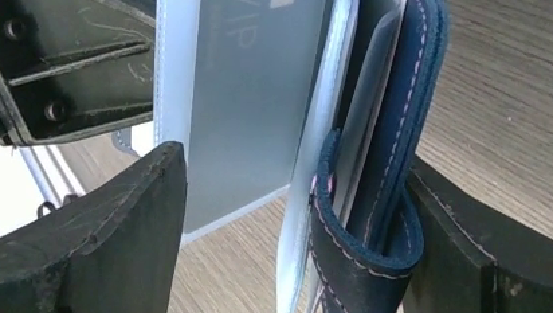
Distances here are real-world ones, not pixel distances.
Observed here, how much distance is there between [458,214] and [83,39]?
134 mm

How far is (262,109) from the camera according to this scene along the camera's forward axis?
0.141m

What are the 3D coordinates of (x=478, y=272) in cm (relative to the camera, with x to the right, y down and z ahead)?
(2.6, 1.5, 7.5)

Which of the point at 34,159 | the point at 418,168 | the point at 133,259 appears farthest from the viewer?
the point at 34,159

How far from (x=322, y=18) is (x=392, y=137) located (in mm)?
36

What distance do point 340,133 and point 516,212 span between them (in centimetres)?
12.1

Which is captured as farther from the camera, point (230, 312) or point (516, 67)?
point (230, 312)

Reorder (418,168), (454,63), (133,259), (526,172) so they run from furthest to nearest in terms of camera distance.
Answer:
(454,63) > (526,172) > (418,168) > (133,259)

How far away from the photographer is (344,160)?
0.128 meters

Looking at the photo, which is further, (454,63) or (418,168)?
(454,63)

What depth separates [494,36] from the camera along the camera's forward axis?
8.72 inches

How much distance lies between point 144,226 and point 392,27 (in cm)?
6.1

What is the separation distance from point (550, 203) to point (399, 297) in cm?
12.4

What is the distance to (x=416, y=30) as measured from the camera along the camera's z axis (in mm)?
107

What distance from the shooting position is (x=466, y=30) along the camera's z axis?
0.231 meters

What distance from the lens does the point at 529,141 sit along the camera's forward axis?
21.3 cm

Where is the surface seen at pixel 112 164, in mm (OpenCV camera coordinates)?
(-142, 6, 514)

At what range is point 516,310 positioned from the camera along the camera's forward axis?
6.3 centimetres

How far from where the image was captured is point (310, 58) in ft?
0.446

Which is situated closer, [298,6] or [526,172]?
[298,6]

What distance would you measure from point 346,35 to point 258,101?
0.027 m

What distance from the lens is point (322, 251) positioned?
0.118 metres

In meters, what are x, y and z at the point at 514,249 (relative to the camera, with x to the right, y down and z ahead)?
(0.034, 0.013, 0.082)
